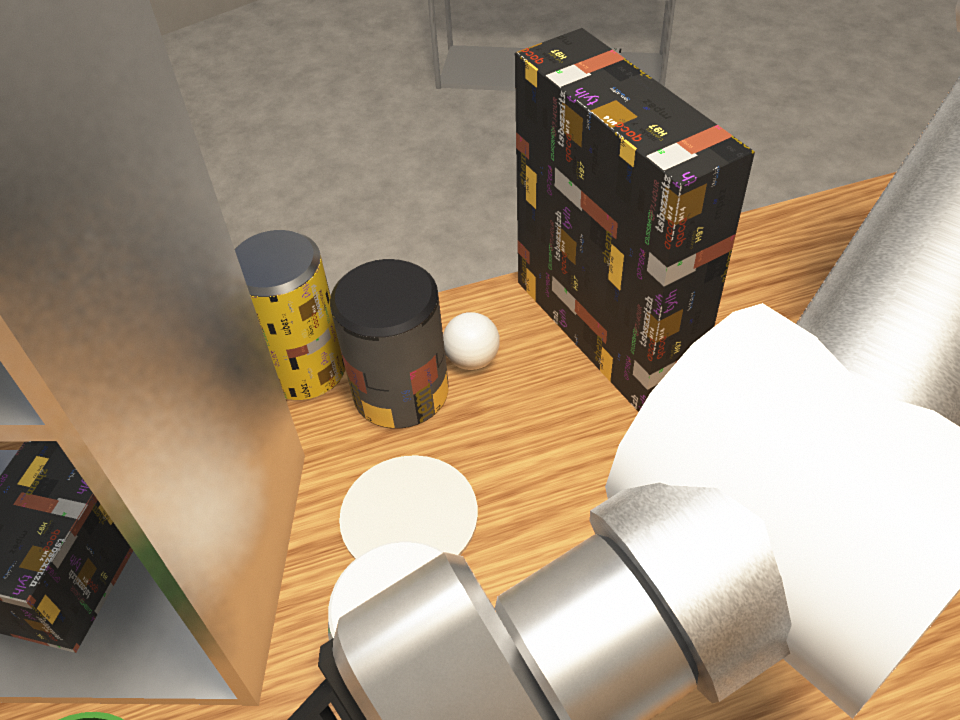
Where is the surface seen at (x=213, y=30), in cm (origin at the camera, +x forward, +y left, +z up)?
(277.2, 83.5, 103.2)

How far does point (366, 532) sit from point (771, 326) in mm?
363

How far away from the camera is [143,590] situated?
0.574 metres

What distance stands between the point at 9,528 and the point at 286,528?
0.544ft

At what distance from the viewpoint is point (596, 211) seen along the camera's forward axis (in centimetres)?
58.8

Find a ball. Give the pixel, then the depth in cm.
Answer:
(471, 341), 66.4 cm

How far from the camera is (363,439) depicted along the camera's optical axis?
65.7cm

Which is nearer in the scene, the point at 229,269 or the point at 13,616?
the point at 229,269

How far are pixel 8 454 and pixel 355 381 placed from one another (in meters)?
0.263

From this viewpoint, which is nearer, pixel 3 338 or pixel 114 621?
pixel 3 338

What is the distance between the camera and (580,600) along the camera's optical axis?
0.287 meters

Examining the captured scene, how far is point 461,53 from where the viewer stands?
2.595 m

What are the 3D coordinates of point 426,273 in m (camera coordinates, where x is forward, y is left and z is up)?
(0.612, 0.037, 0.060)

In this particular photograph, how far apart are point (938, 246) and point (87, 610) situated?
511 millimetres

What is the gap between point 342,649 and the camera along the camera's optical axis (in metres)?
0.281

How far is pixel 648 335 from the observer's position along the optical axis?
59.8cm

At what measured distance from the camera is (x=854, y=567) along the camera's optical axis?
10.39 inches

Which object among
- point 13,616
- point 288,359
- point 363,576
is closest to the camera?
point 363,576
